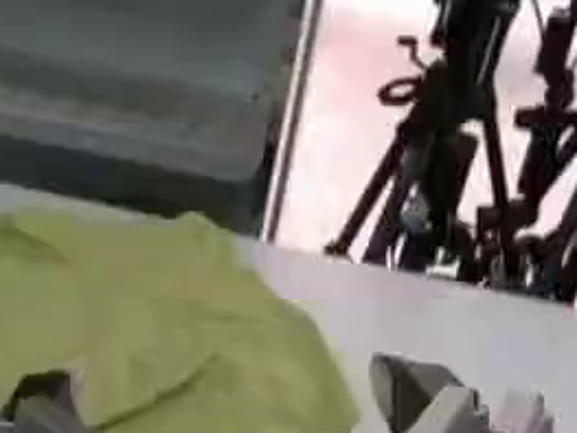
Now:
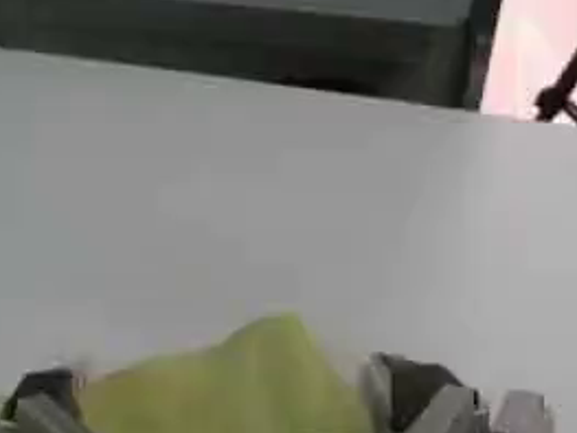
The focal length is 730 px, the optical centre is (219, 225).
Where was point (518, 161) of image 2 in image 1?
[239, 259]
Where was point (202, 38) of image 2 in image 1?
[47, 175]
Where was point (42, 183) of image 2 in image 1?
out of view
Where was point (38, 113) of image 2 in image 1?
out of view
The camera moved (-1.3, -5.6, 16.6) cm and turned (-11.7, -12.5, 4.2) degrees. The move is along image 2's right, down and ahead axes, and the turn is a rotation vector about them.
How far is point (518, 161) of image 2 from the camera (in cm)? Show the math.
In image 1: (239, 259)
Lens distortion: small
With the camera's turn undone = (239, 259) rotated by (11.7, 12.5, -4.2) degrees = (401, 99)
Shift in x = 401 - 518 = -117 px
Pixels from centre = 401 - 219 = 182 px
Depth = (focal length × move right - pixels from centre × move ahead) / shift = (730 × (-1.3) - 182 × 16.6) / (-117) = (-949 - 3021.2) / (-117) = -3970.2 / (-117) = 33.9 cm
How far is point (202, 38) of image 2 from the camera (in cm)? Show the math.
In image 1: (47, 175)
Lens distortion: small
With the camera's turn undone = (47, 175) rotated by (11.7, 12.5, -4.2) degrees = (198, 31)
Shift in y = 31 - 38 = -7 px, too small to triangulate
Depth ≈ 123.5 cm
